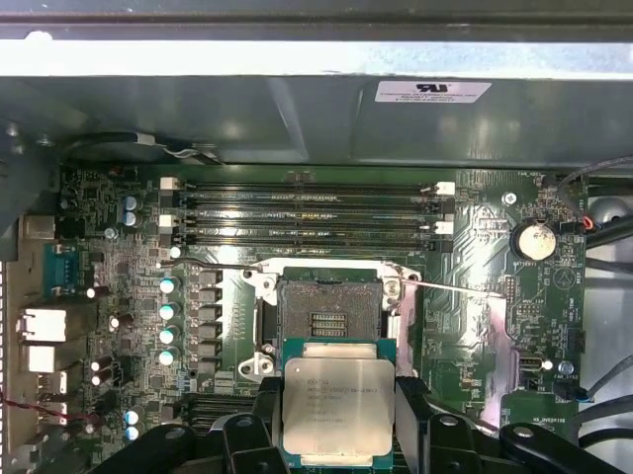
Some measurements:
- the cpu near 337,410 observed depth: 15.1 cm
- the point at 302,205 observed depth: 22.3 cm
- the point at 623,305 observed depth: 23.1 cm
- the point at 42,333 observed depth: 20.3 cm
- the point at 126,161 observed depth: 22.5 cm
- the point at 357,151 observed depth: 19.2 cm
